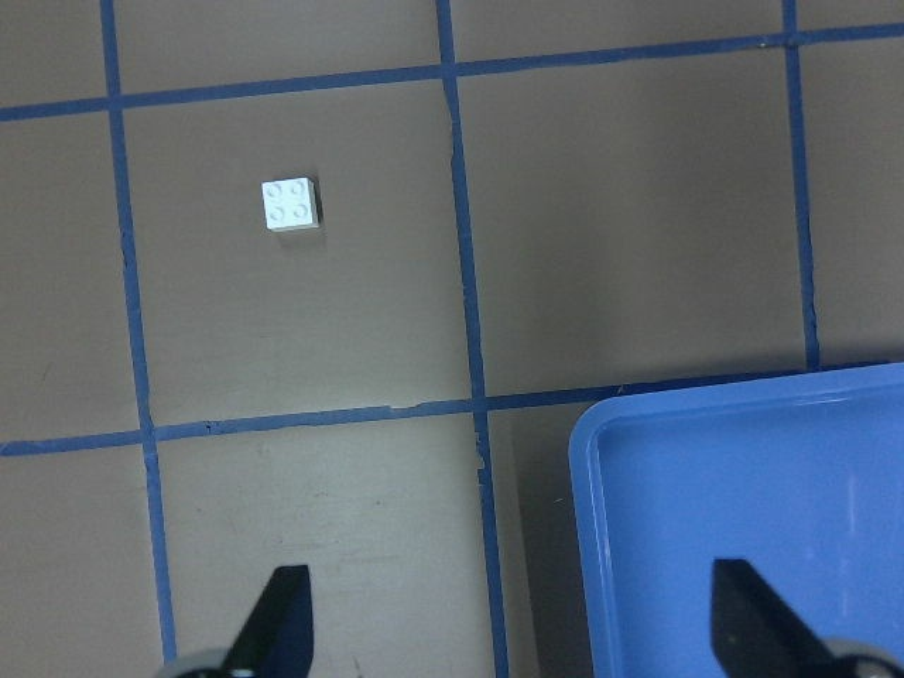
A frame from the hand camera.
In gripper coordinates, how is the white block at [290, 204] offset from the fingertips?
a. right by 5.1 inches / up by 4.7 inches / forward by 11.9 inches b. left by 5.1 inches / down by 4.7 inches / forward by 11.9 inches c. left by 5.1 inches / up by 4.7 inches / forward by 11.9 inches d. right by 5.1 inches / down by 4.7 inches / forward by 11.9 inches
c. left by 5.1 inches / up by 4.7 inches / forward by 11.9 inches
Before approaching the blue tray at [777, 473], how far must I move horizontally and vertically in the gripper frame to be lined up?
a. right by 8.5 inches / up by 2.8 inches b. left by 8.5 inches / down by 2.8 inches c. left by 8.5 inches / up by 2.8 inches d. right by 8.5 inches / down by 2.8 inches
d. right by 8.5 inches / down by 2.8 inches
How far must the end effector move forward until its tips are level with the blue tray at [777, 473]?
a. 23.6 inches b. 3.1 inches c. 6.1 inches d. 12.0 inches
d. 12.0 inches
